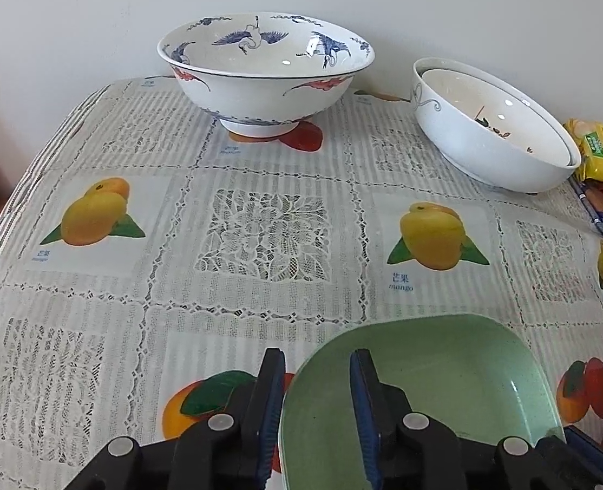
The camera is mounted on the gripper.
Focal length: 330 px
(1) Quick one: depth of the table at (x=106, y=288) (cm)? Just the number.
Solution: 17.7
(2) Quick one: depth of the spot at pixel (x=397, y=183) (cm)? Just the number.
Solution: 26.3
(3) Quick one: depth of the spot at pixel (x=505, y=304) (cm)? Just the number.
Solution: 20.4
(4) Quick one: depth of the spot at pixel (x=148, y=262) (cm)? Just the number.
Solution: 19.1
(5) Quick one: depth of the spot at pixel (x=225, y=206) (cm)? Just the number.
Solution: 22.6
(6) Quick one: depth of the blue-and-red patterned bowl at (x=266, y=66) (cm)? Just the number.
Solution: 31.7
